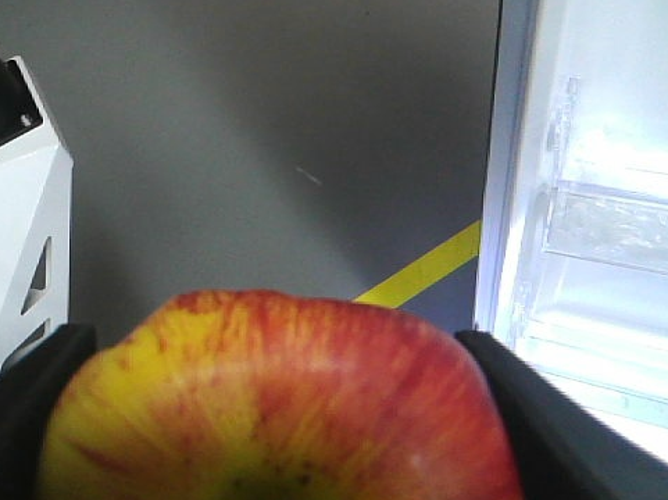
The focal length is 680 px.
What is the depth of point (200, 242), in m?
1.322
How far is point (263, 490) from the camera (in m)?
0.082
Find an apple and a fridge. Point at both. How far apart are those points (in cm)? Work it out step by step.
Apple: at (263, 425), depth ≈ 8.3 cm
Fridge: at (603, 256), depth ≈ 48.4 cm
Difference in the image plane ≈ 22.9 cm
Depth difference = 48.4 - 8.3 = 40.1 cm
Straight-line distance = √(difference in the image plane² + depth difference²) = √(22.9² + 40.1²) = 46.2 cm
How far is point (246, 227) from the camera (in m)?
1.320
